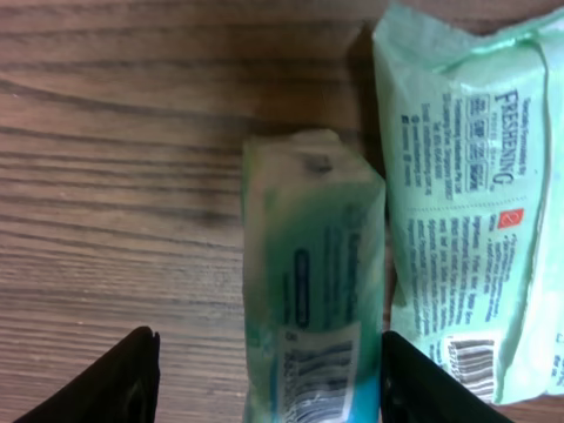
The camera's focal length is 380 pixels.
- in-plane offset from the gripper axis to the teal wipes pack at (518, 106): Right: 47 mm, then up: 59 mm
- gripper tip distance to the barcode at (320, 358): 21 mm
